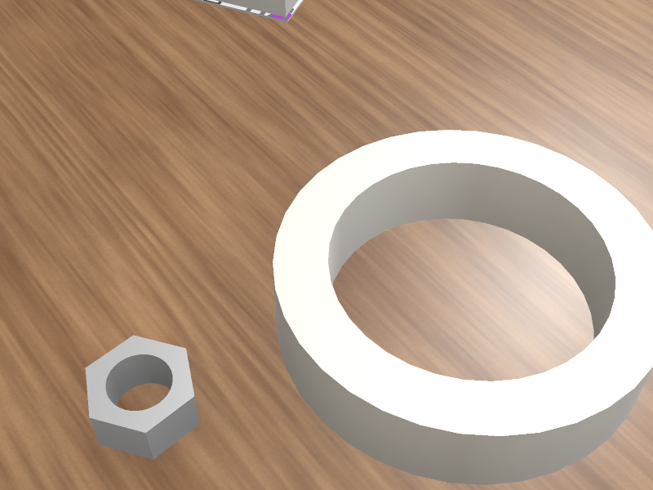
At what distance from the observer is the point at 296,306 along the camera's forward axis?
0.224m

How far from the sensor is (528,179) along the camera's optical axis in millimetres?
256

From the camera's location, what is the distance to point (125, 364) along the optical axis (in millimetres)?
227

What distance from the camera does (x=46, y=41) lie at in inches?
13.32

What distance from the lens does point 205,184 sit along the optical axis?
0.287m

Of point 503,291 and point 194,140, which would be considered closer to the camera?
point 503,291

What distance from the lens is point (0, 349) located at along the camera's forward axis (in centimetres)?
24.3

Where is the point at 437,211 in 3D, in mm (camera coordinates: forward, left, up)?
(275, -35, 11)

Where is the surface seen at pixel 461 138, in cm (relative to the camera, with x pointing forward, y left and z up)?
(26.7, -4.1, 3.2)

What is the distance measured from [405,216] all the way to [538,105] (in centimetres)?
7.8

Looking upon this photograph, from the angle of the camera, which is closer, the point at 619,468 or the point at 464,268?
the point at 619,468

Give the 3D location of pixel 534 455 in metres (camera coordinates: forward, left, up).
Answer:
(0.209, -0.049, -0.050)

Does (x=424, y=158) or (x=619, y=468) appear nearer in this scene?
(x=619, y=468)

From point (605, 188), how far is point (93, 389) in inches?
5.97

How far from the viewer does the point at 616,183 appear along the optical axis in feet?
0.949

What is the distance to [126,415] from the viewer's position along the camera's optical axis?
8.43 inches

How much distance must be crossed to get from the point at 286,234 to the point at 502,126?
0.106 meters

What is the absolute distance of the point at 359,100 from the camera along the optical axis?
0.316 metres

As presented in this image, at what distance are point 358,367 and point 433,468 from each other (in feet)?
0.102

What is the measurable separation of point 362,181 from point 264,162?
5.1cm

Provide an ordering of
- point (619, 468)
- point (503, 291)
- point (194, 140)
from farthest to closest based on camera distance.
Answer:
point (194, 140)
point (503, 291)
point (619, 468)

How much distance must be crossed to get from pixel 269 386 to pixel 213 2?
0.600ft

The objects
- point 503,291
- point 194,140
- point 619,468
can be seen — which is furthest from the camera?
point 194,140
